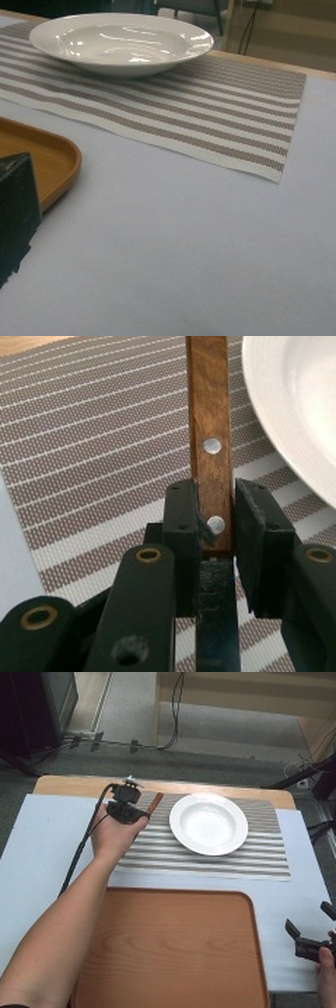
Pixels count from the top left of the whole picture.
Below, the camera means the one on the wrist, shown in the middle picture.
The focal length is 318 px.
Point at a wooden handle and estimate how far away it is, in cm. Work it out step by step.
Pixel: (209, 415)
Opposite edges: (190, 441), (230, 440)
Apparent span = √((230 - 190)² + (441 - 440)²) = 40 px
Real span ≈ 1.3 cm
Distance from the camera = focal length × real span / apparent span = 318 × 1.3 / 40 = 10.3 cm
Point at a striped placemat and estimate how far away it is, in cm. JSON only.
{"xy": [92, 437], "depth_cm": 18.8}
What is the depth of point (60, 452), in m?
0.182
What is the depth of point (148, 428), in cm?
19.6
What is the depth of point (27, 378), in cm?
19.9
